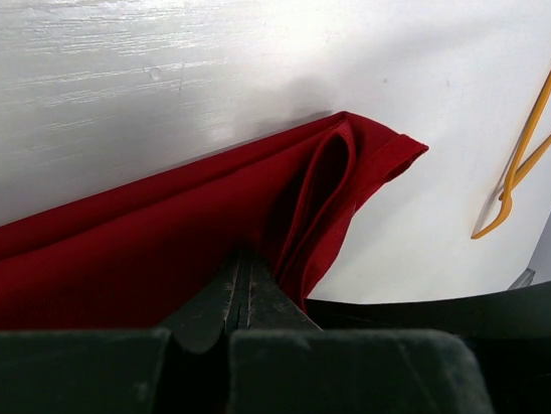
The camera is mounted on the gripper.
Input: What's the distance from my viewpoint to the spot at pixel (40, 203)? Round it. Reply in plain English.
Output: The camera sees the spot at pixel (40, 203) at a depth of 0.09 m.
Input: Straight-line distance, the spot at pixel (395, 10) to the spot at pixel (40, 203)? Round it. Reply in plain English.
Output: The actual distance between the spot at pixel (395, 10) and the spot at pixel (40, 203) is close to 0.15 m.
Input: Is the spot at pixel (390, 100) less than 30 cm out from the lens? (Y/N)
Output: Y
